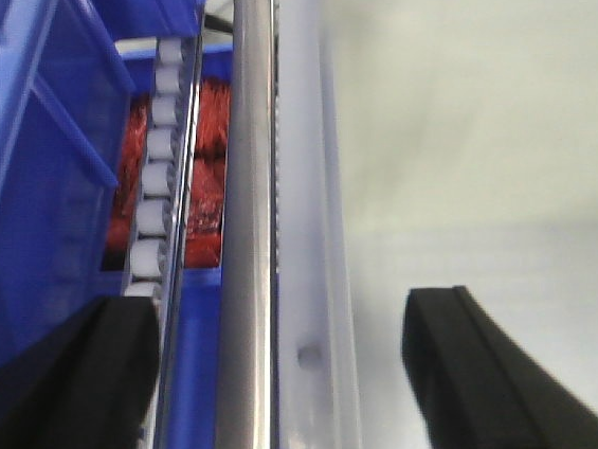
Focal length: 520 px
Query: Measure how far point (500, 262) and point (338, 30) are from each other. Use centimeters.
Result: 23.1 centimeters
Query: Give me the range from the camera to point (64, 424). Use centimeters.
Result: 7.9 centimeters
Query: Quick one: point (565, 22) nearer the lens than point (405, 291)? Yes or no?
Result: yes
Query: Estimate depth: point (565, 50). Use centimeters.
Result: 23.0 centimeters
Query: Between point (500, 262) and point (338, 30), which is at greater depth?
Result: point (500, 262)
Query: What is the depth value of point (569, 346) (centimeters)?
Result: 35.6 centimeters
